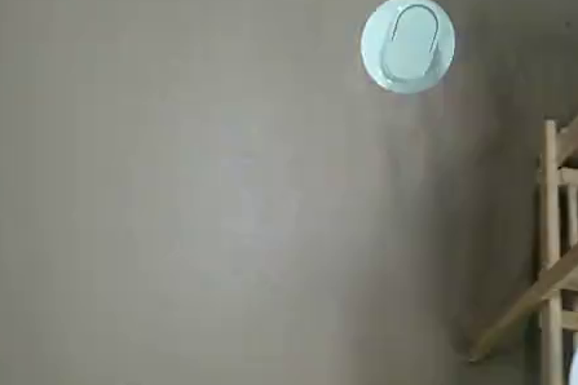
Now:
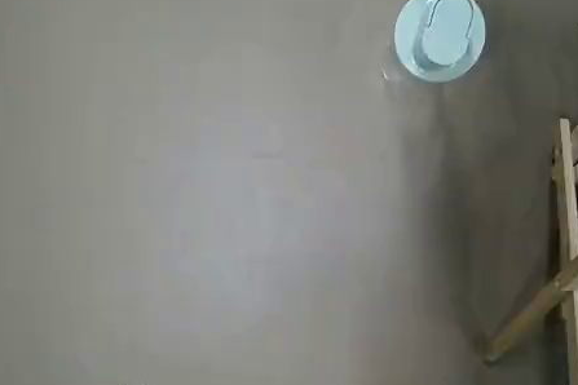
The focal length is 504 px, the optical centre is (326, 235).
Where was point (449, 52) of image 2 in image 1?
[413, 65]
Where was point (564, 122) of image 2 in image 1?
[549, 123]
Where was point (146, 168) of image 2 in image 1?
[128, 166]
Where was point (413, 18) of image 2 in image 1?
[380, 28]
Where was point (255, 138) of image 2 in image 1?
[237, 137]
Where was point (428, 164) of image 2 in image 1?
[412, 165]
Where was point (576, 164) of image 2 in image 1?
[560, 168]
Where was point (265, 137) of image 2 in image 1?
[247, 136]
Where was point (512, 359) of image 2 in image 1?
[496, 360]
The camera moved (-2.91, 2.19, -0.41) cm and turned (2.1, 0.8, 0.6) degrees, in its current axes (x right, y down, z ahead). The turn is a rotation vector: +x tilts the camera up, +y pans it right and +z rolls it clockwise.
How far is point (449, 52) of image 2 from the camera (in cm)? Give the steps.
Same point in image 1: (413, 65)
Lens distortion: small
Corrected for the turn = (413, 65) rotated by (-2.1, -0.8, -0.6) degrees = (403, 85)
Parallax in x = 403 - 449 = -46 px
Pixels from centre = 403 - 326 = 77 px
Depth = (focal length * move right - pixels from centre * move ahead) / parallax = (504 * (-2.91) - 77 * (-0.41)) / (-46) = (-1466.64 - (-31.57)) / (-46) = -1435.07 / (-46) = 31.2 cm
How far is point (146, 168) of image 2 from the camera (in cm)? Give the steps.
Same point in image 1: (128, 166)
Lens distortion: small
Corrected for the turn = (128, 166) rotated by (-2.1, -0.8, -0.6) degrees = (120, 187)
Parallax in x = 120 - 146 = -26 px
Pixels from centre = 120 - 326 = -206 px
Depth = (focal length * move right - pixels from centre * move ahead) / parallax = (504 * (-2.91) - (-206) * (-0.41)) / (-26) = (-1466.64 - 84.46) / (-26) = -1551.1 / (-26) = 59.7 cm
